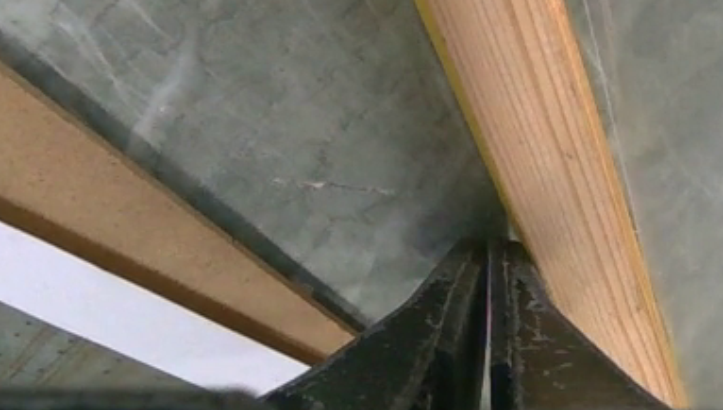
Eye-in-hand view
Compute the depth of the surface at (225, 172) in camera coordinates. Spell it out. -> Thirteen centimetres.
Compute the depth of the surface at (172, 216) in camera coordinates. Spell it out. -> Thirteen centimetres.
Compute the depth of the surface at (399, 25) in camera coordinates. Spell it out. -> Twelve centimetres.
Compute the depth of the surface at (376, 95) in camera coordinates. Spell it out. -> Thirteen centimetres.
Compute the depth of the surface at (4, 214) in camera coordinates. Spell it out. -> Thirteen centimetres.
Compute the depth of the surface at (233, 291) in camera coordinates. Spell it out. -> Fourteen centimetres.
